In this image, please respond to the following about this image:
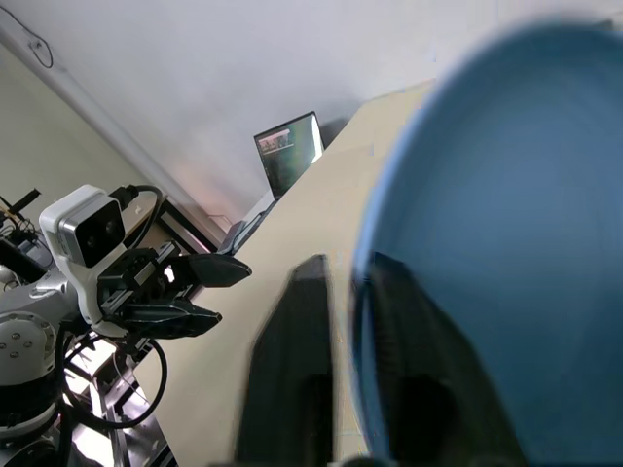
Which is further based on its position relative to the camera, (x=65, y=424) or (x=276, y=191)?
(x=276, y=191)

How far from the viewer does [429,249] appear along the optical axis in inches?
4.50

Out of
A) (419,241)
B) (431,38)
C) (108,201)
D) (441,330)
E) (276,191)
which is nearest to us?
(441,330)

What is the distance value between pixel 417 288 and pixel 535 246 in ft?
0.26

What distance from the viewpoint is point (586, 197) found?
0.14 meters

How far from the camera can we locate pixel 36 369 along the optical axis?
296 mm

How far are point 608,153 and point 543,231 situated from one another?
0.04 m

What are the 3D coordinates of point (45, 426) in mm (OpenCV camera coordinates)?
(-217, 158, 315)

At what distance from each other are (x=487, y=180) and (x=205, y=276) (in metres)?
0.23

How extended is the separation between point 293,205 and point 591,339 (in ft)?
1.96

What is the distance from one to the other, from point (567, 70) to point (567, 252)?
63mm

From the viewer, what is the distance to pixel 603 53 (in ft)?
0.43

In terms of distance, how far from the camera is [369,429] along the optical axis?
8.2cm

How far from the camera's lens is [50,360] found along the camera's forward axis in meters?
0.30

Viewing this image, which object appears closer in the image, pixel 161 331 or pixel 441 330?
pixel 441 330

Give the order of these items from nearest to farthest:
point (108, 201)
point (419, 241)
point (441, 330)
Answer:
point (441, 330)
point (419, 241)
point (108, 201)

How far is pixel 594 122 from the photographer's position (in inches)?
5.44

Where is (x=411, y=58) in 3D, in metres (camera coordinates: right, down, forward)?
(0.190, -0.324, 0.705)

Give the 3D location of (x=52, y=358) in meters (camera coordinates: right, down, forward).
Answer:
(-0.201, 0.097, 0.300)

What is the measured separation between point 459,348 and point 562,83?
0.11 meters

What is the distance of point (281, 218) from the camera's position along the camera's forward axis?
70.7 centimetres

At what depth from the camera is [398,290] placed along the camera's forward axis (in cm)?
7.9
